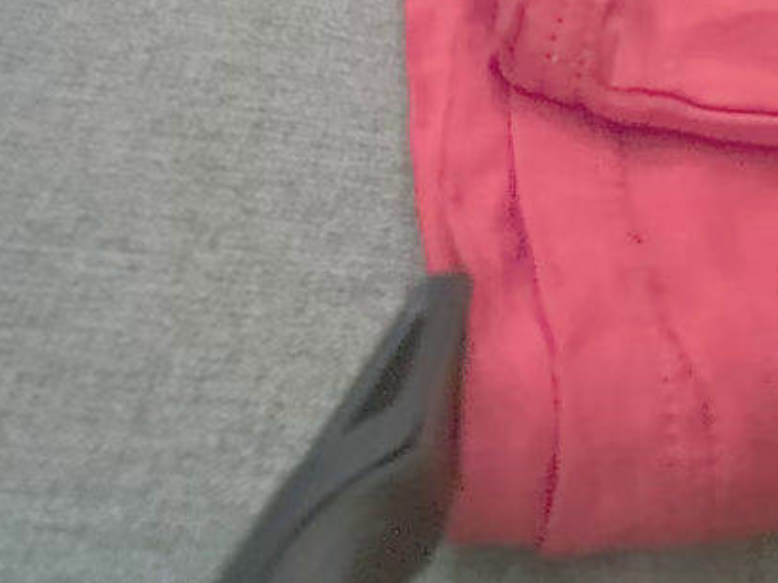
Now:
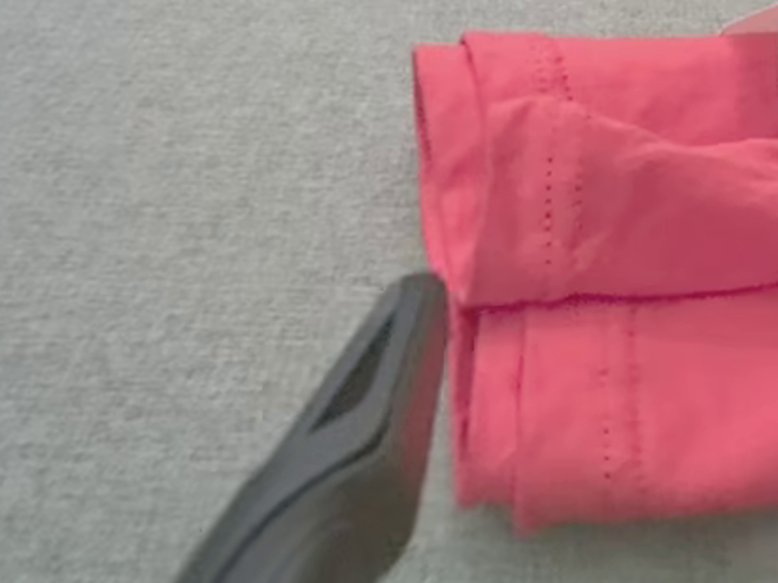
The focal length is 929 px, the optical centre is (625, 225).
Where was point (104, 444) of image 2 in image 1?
out of view
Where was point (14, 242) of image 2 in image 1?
out of view
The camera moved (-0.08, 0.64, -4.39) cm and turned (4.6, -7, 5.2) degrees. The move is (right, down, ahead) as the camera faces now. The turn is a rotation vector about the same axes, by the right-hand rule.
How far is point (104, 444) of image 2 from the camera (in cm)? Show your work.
In image 1: out of view, so can't triangulate
Estimated depth ≈ 14.2 cm
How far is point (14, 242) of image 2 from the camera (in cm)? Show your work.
In image 1: out of view, so can't triangulate
Estimated depth ≈ 17.3 cm
